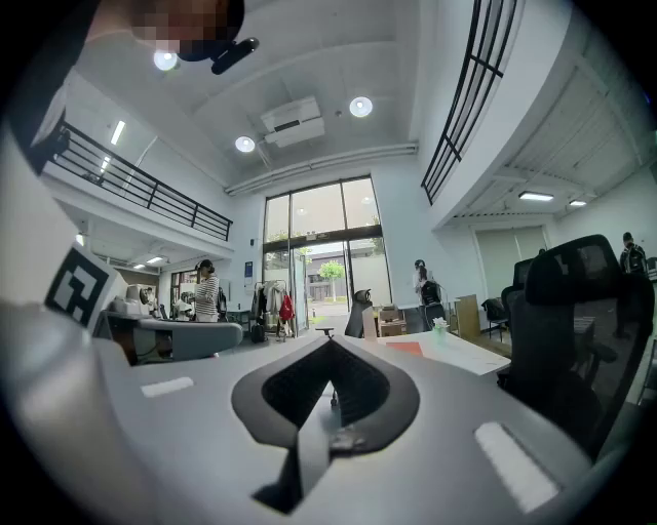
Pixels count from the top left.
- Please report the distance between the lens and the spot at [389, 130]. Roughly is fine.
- 3.4 m.
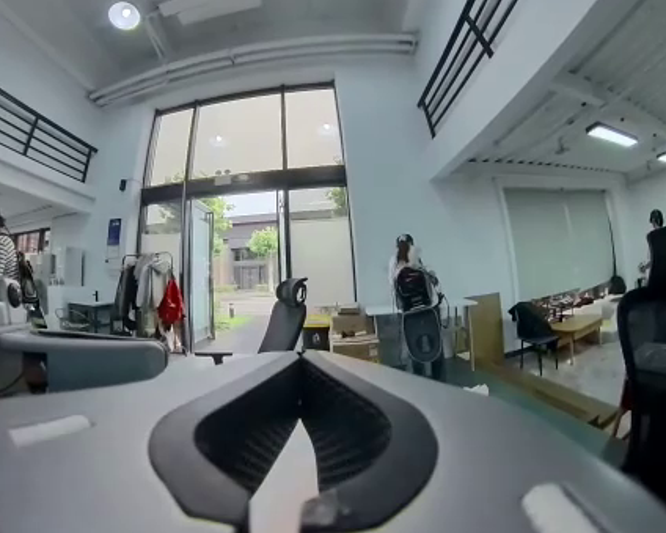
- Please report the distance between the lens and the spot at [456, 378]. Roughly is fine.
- 2.2 m.
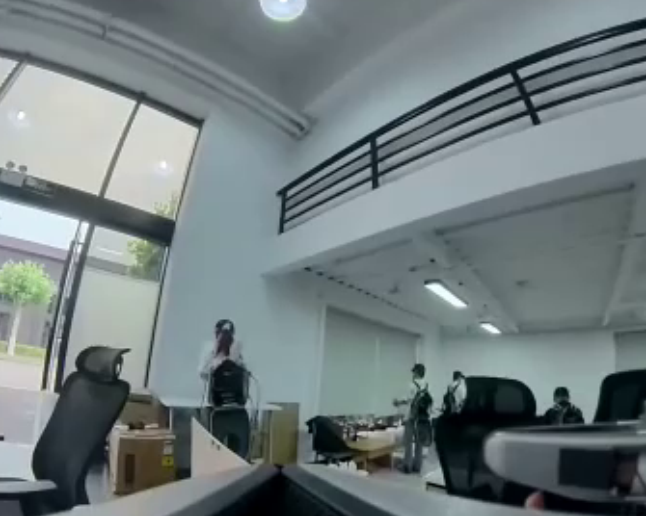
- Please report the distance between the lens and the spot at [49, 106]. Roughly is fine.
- 2.4 m.
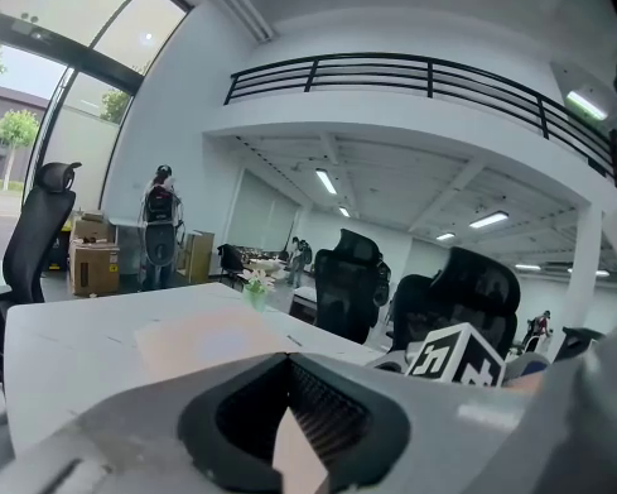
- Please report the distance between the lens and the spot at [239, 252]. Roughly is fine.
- 3.6 m.
